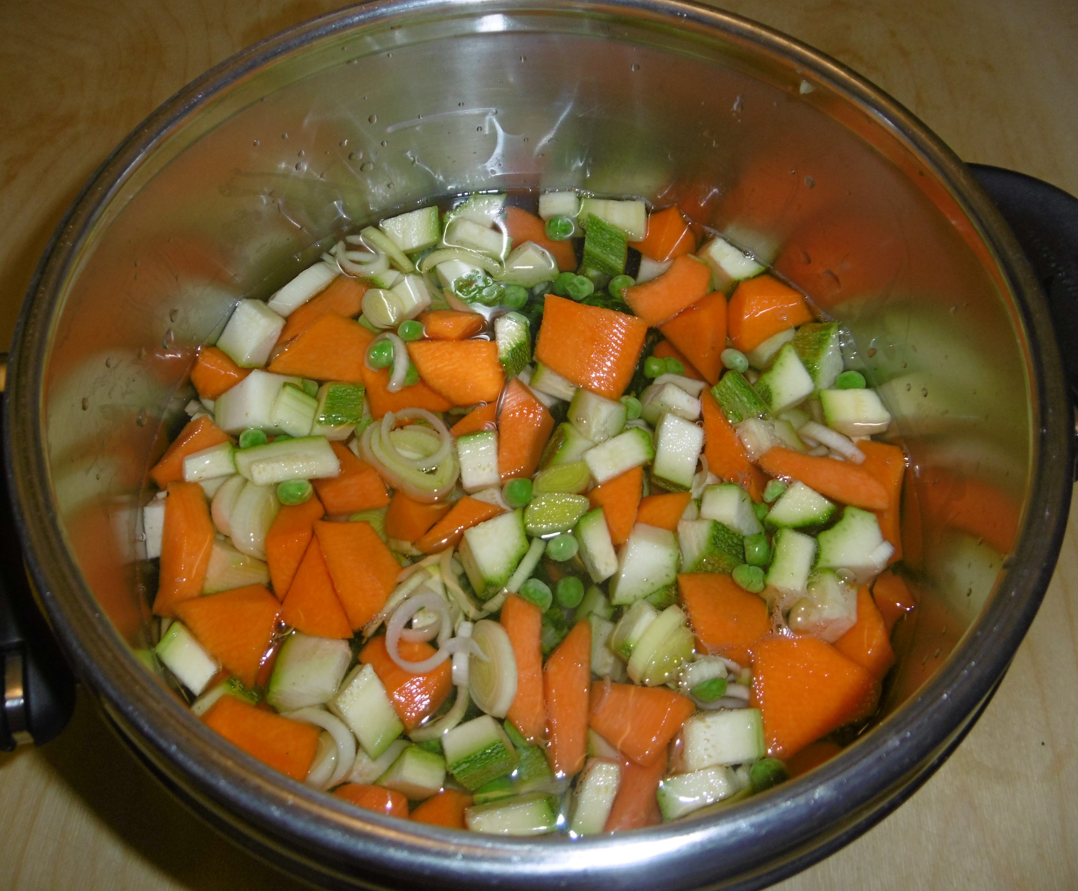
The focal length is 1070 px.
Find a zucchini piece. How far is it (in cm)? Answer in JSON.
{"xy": [494, 552], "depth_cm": 28.3}
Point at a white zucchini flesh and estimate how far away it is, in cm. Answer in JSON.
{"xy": [250, 334], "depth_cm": 32.2}
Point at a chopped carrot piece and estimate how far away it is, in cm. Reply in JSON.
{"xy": [568, 699], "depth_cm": 26.9}
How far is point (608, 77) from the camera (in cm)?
32.3
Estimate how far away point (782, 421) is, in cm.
31.5
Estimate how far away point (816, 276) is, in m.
0.345
